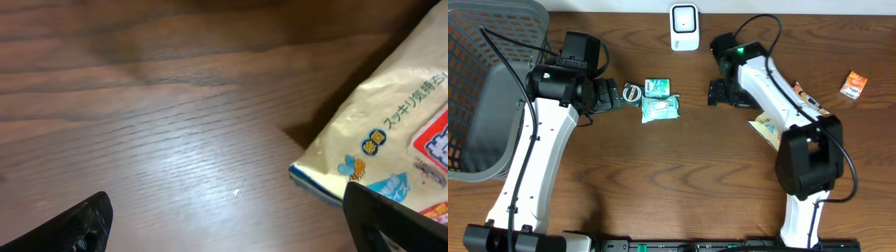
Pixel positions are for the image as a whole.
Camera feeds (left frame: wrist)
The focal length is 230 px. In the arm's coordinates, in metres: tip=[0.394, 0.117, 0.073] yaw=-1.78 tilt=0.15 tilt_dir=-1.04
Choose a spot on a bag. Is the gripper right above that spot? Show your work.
Bag: at (392, 140)
Going straight down, the gripper lands at: (210, 138)
Gap right in the picture ≈ 0.122 m
Gap up in the picture ≈ 0.005 m
Picture right, in the arm's axes = (cos(yaw), sin(yaw)) = (cos(-1.78), sin(-1.78)) = (-0.208, -0.978)
Picture up, in the arm's axes = (-sin(yaw), cos(yaw)) = (0.978, -0.208)
Move = gap right * picture right + gap up * picture up = 0.122 * (-0.208, -0.978) + 0.005 * (0.978, -0.208) = (-0.020, -0.120) m
New position = tip + move = (0.394, 0.117) + (-0.020, -0.120) = (0.374, -0.003) m
Distance to move = sqrt((-0.020)^2 + (-0.120)^2) = 0.122 m
Lined up (within 0.02 m)? 0.122 >= 0.02, so no
